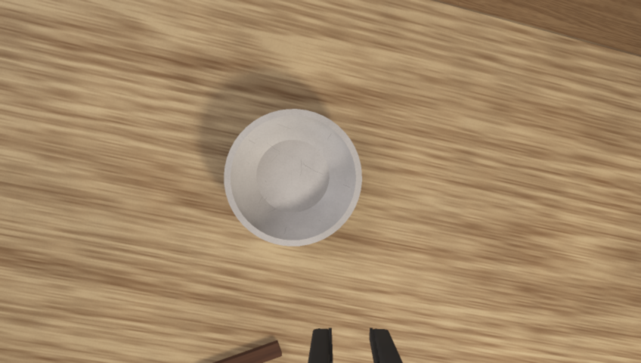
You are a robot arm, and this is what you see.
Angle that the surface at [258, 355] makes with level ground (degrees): 0
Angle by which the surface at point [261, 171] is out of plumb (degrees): 90
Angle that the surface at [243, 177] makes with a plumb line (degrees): 45
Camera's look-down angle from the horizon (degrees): 82
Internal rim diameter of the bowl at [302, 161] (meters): 0.08
